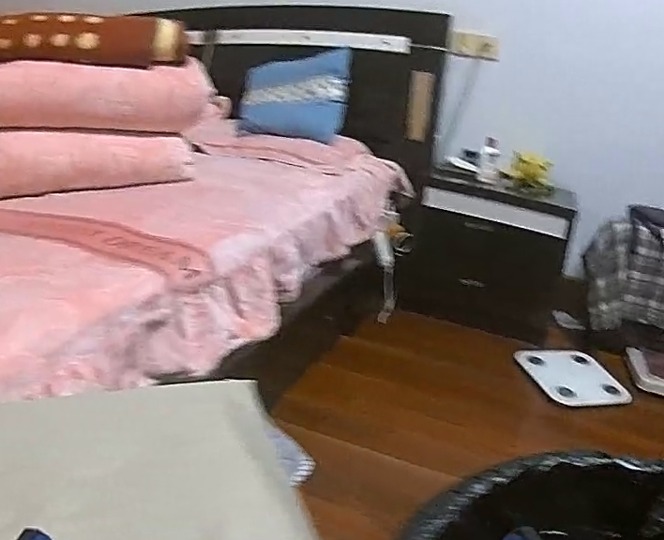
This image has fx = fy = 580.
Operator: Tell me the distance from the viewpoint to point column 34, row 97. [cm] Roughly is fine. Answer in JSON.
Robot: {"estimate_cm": 120}
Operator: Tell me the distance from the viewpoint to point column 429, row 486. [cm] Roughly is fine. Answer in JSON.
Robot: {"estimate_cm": 112}
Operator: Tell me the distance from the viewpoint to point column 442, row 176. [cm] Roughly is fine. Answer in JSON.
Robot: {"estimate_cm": 184}
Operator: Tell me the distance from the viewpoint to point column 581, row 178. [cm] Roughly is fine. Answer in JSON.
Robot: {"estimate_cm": 195}
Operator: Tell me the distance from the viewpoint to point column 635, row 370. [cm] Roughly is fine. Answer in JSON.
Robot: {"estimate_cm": 164}
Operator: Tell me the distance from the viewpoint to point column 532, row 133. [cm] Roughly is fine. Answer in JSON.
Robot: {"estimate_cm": 199}
